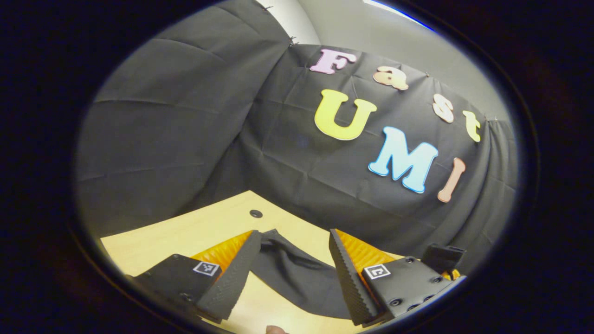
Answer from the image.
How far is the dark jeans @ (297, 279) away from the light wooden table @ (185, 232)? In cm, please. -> Roughly 37.3 cm.
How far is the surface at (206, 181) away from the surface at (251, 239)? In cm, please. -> Roughly 129.1 cm.
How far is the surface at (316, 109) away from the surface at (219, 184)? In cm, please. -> Roughly 119.5 cm.
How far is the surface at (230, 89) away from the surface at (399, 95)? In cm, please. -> Roughly 111.7 cm.
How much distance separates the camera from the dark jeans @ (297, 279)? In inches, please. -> Around 12.2 in.
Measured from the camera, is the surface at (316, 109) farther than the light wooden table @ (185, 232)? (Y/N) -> Y
